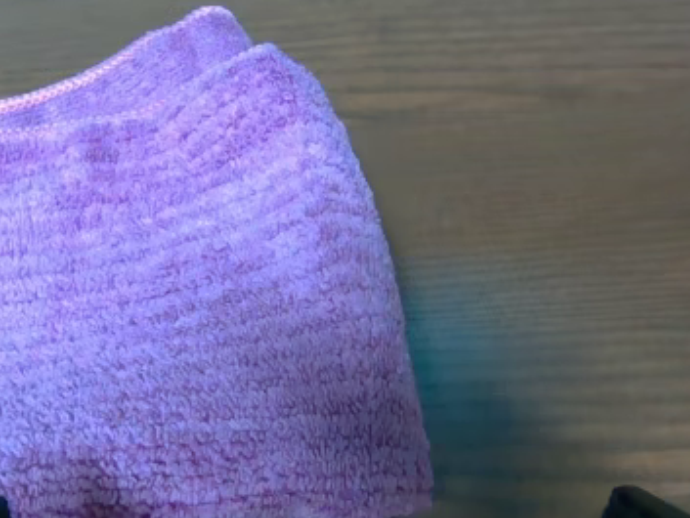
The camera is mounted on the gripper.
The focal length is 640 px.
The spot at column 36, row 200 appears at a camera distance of 0.182 meters.
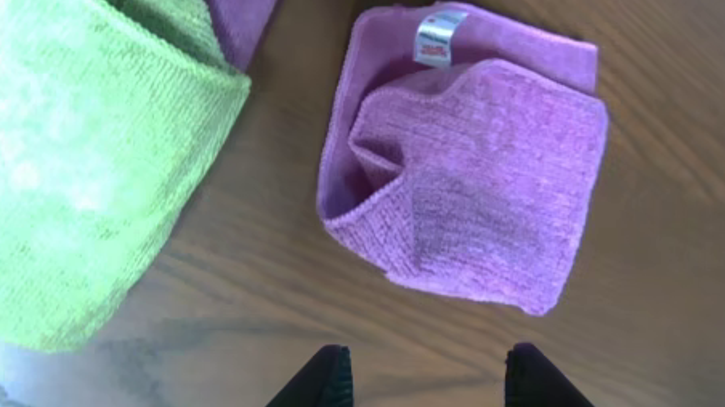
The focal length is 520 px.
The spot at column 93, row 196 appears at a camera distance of 0.194 meters.
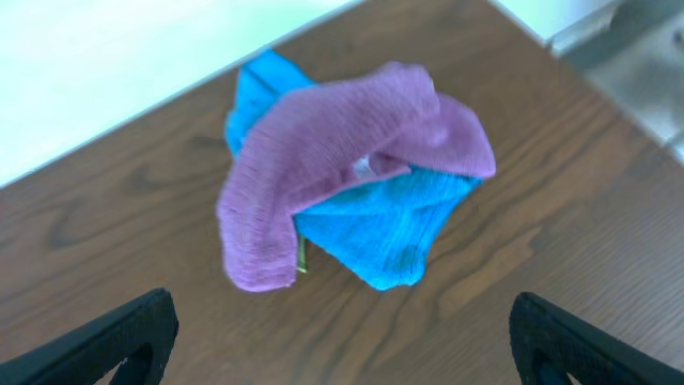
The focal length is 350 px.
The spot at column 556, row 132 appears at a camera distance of 0.338 meters.
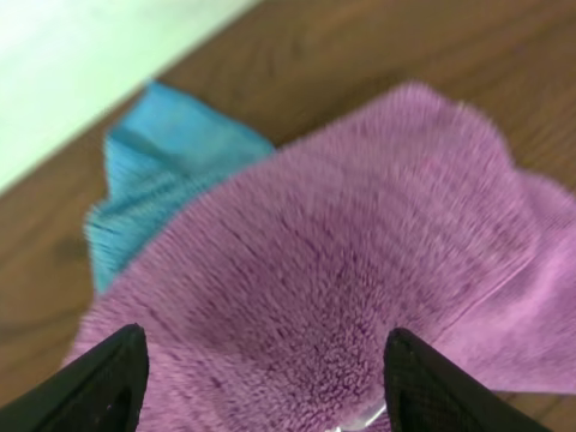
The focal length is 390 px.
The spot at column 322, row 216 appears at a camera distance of 0.145 meters.
